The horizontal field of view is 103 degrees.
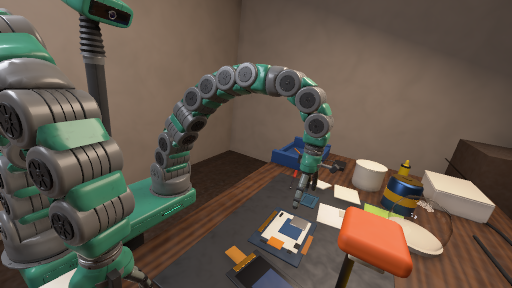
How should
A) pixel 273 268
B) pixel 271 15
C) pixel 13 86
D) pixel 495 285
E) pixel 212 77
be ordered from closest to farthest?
pixel 13 86
pixel 212 77
pixel 273 268
pixel 495 285
pixel 271 15

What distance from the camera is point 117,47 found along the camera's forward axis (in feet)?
6.28

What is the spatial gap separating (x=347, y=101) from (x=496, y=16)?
148.3 cm

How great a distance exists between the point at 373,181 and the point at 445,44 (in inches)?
76.95

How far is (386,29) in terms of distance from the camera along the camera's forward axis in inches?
94.65

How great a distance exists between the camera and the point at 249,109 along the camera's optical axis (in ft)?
11.69

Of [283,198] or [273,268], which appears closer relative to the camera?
[273,268]

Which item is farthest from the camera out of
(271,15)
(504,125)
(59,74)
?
(271,15)

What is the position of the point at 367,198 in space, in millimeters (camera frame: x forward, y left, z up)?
(1337, -722, -353)

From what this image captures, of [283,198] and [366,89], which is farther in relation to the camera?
[366,89]

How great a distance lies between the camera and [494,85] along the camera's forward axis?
2.07 metres

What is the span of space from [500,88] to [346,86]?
4.683 ft

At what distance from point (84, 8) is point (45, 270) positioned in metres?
0.71

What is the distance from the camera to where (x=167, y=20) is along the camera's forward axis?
7.416 feet

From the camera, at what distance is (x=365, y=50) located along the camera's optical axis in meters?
2.55

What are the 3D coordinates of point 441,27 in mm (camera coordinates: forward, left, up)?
(2174, -1953, 1226)

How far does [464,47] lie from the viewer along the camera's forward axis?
2.12 metres

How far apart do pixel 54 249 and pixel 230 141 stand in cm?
337.5

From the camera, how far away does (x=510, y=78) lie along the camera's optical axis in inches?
79.19

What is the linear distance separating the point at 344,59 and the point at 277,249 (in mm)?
2626

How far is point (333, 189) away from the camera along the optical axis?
1398mm

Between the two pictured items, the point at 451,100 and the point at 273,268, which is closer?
the point at 273,268

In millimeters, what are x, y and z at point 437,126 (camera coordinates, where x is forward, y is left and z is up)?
(2363, -2077, 200)
